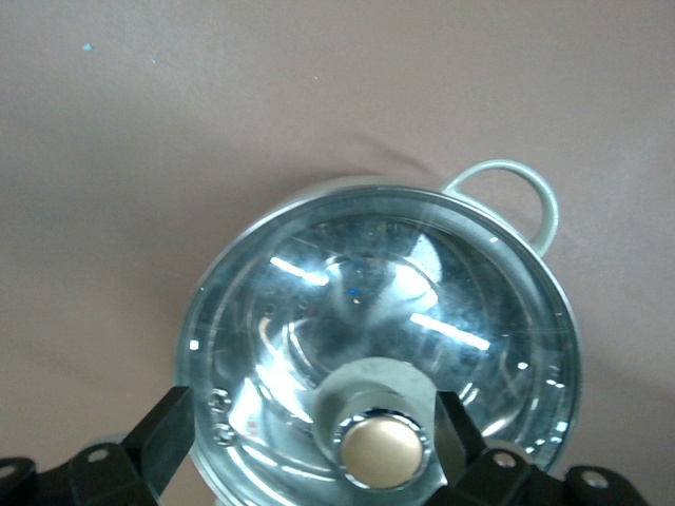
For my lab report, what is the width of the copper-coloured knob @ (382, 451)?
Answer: 1.5 in
